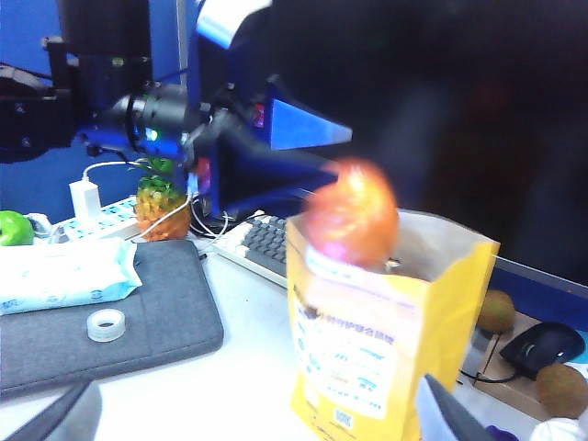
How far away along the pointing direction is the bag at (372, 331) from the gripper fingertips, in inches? Roughly 7.4 inches
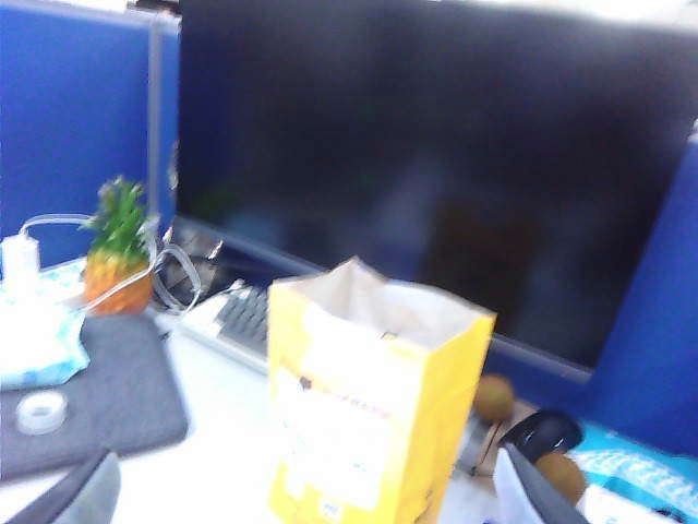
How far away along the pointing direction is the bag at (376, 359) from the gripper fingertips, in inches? Roughly 8.2 inches
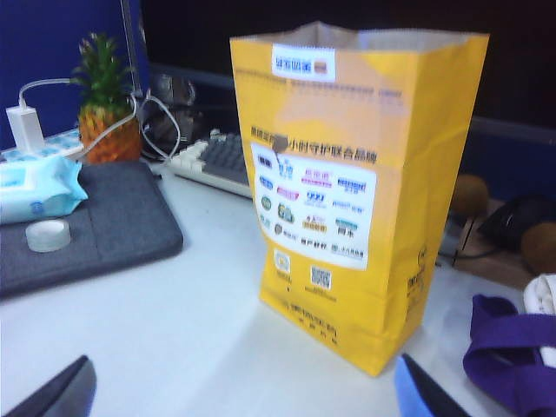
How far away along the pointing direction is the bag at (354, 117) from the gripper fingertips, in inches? Roughly 7.6 inches
